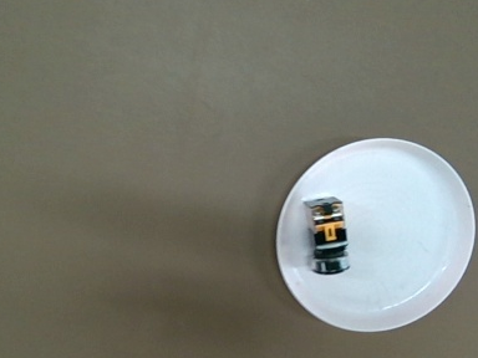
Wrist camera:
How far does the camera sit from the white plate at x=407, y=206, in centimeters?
45.6cm
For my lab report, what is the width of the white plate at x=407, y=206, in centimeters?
18.6cm
